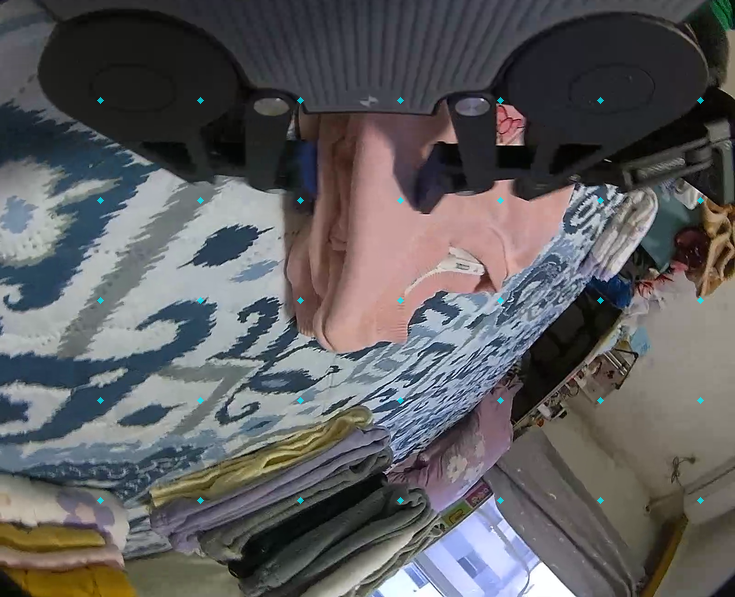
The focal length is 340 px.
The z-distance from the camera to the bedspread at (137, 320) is 129mm.
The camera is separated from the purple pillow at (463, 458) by 1120mm.
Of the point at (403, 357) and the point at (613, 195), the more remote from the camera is the point at (613, 195).
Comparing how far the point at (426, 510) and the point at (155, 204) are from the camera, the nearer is the point at (155, 204).
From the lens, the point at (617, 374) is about 1524mm away.
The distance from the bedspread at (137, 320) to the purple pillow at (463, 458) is 1252mm.
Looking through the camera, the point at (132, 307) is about 123mm away.
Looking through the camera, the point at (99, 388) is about 137mm away.
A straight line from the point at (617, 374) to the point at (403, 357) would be 1840mm long.
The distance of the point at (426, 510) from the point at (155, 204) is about 402mm.
